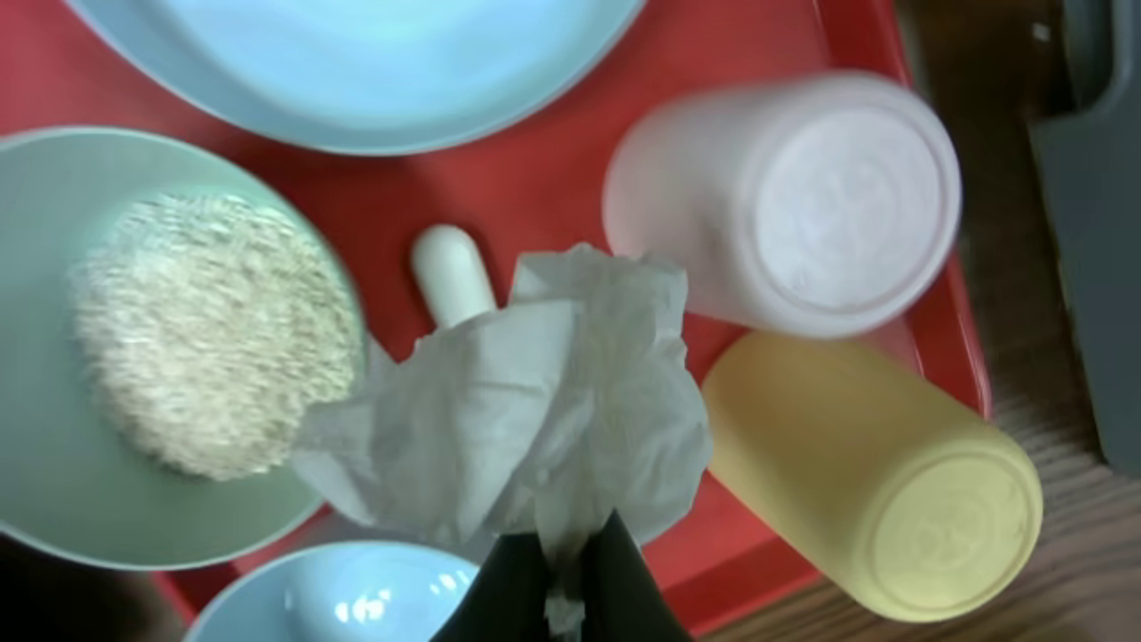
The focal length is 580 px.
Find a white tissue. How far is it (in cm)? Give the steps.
Pixel: (532, 427)
Edge pixels: (297, 446), (693, 384)
Apparent size = √((693 − 297)² + (446 − 384)²) = 401 px
Physical size ≈ 6.3 cm
Distance = focal length × physical size / apparent size = 580 × 6.3 / 401 = 9.1 cm
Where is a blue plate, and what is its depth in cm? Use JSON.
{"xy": [350, 77], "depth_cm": 17.8}
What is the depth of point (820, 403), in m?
0.165
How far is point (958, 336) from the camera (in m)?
0.213
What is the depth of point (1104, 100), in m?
0.186
